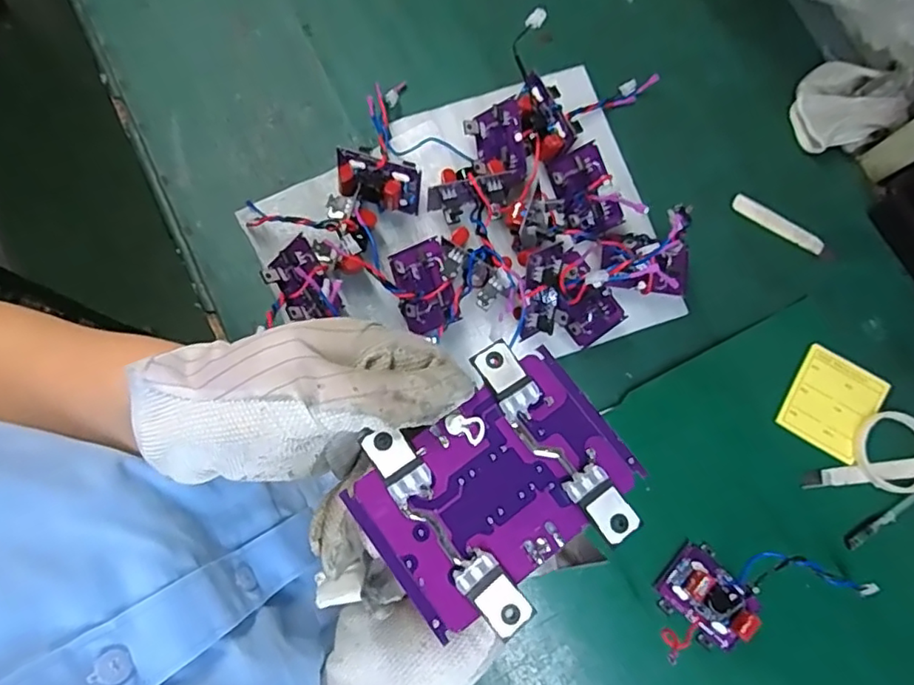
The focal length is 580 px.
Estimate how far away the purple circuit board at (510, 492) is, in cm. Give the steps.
Edges: (391, 573), (601, 416)
Physical size: about 9.6 cm
Size in the image = sqrt((601 - 391)^2 + (573 - 416)^2) = 262 px
Distance = focal length * physical size / size in the image = 580 * 9.6 / 262 = 21.3 cm
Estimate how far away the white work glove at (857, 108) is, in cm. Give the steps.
Edges: (789, 108), (909, 108)
Physical size: about 14.3 cm
Size in the image = 909 - 789 = 120 px
Distance = focal length * physical size / size in the image = 580 * 14.3 / 120 = 69.1 cm
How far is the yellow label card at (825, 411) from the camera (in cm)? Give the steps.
Edges: (853, 363), (810, 445)
Physical size: about 10.6 cm
Size in the image = sqrt((853 - 810)^2 + (445 - 363)^2) = 93 px
Distance = focal length * physical size / size in the image = 580 * 10.6 / 93 = 66.1 cm
